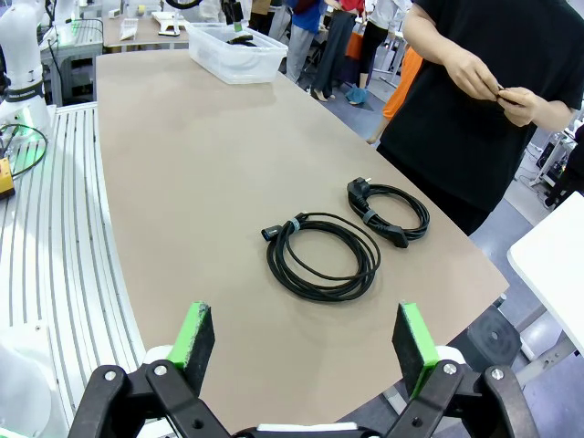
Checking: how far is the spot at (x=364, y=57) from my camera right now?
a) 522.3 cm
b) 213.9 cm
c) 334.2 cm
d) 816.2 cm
c) 334.2 cm
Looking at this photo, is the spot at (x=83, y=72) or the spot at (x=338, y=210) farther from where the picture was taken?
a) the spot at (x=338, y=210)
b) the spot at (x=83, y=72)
b) the spot at (x=83, y=72)
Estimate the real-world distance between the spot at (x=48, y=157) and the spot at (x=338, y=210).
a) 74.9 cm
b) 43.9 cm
a) 74.9 cm
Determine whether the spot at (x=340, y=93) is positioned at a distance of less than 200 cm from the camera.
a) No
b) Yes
a) No
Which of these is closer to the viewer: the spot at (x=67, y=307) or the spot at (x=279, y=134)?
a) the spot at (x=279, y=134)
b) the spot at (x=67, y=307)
b) the spot at (x=67, y=307)
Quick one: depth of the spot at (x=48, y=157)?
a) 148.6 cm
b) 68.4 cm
b) 68.4 cm
